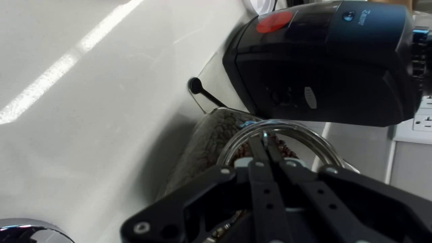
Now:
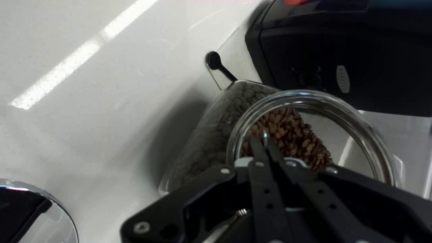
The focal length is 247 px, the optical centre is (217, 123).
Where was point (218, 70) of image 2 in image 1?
[200, 93]
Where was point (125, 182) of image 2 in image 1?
[121, 206]
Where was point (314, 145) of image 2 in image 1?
hidden
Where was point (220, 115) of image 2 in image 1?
[205, 143]
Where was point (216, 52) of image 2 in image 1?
[197, 78]
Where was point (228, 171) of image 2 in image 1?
on the gripper
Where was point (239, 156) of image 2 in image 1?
hidden
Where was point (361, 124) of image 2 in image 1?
[324, 146]
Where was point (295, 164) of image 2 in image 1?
on the gripper
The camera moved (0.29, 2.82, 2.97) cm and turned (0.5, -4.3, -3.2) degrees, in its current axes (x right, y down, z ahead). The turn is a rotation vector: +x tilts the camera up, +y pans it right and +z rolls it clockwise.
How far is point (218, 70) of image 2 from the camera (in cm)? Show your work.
In image 1: (200, 93)
Lens distortion: small
Corrected for the turn = (200, 93) rotated by (-0.5, 4.3, 3.2) degrees = (220, 95)
Disparity in y = 95 − 70 = 25 px
Pixels from centre = 95 − 123 = -28 px
Depth = (focal length × move down − pixels from centre × move ahead) / disparity = (247 × 2.82 − (-28) × 2.97) / 25 = (696.54 − (-83.16)) / 25 = 779.7 / 25 = 31.2 cm
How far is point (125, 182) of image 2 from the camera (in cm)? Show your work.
In image 1: (121, 206)
Lens distortion: small
Corrected for the turn = (121, 206) rotated by (-0.5, 4.3, 3.2) degrees = (137, 201)
Disparity in y = 201 − 182 = 19 px
Pixels from centre = 201 − 123 = 78 px
Depth = (focal length × move down − pixels from centre × move ahead) / disparity = (247 × 2.82 − 78 × 2.97) / 19 = (696.54 − 231.66) / 19 = 464.88 / 19 = 24.5 cm
